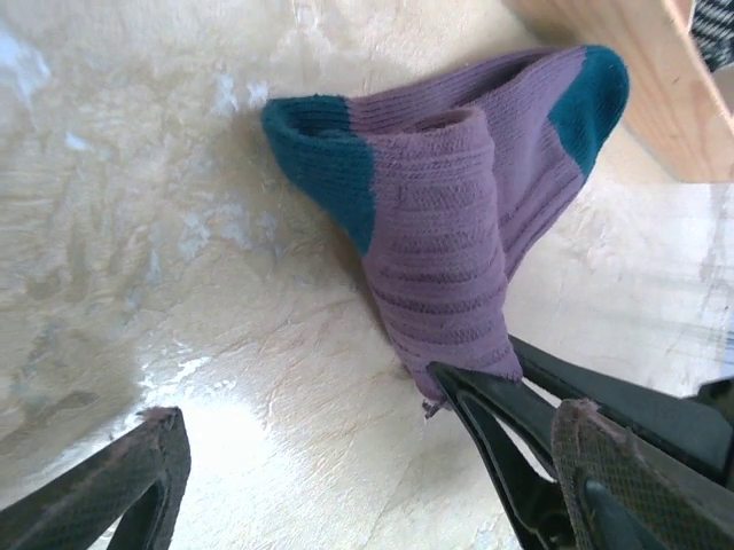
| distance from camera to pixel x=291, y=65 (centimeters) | 12.1 |
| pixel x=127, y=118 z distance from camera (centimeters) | 9.7 |
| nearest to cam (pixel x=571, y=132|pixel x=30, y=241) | pixel x=30, y=241 |
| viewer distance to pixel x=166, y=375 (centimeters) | 11.0 |
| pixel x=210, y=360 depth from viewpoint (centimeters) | 11.7 |
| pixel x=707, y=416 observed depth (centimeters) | 12.6 |
